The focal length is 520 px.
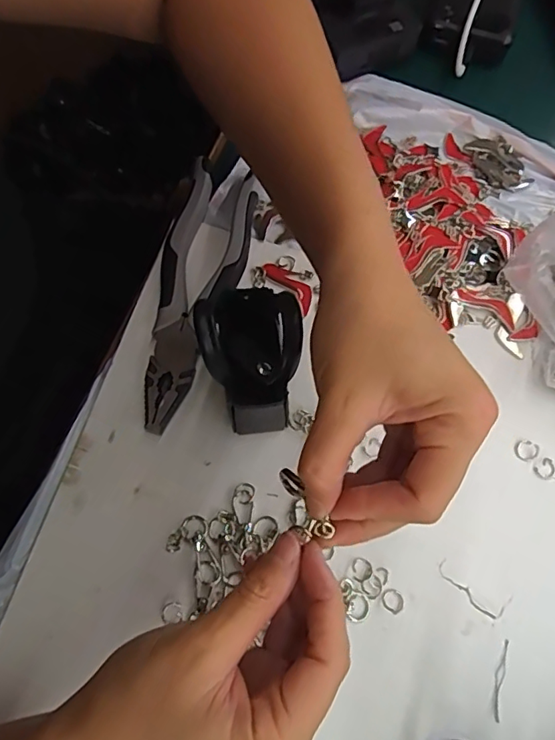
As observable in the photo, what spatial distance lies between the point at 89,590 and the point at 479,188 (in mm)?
379

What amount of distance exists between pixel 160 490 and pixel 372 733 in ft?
0.569

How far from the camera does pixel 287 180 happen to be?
0.261 metres

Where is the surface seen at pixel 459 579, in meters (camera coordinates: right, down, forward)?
(0.105, 0.122, 0.304)

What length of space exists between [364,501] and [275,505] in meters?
0.112

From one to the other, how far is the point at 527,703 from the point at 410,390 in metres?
0.210

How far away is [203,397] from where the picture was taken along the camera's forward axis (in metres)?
0.328

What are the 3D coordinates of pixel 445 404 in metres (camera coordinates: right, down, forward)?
(0.063, 0.013, 0.194)

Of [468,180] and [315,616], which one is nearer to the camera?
[315,616]

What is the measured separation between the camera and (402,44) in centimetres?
40.2

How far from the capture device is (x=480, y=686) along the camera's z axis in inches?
11.25

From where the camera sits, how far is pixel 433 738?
0.278 m

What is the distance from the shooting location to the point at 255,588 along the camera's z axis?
0.207m

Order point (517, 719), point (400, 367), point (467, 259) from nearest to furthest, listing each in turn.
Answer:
1. point (400, 367)
2. point (517, 719)
3. point (467, 259)

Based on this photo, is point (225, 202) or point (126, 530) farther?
point (225, 202)

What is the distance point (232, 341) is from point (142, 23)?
18.3 centimetres

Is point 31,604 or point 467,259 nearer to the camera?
point 31,604

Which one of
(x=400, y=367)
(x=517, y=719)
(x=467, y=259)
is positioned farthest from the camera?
(x=467, y=259)

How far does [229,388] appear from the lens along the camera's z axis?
0.260 meters

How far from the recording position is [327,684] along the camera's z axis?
0.623 ft

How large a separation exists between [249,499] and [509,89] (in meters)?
0.386

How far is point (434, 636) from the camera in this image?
0.962ft

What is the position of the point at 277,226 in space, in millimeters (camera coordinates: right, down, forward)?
(0, -105, 374)
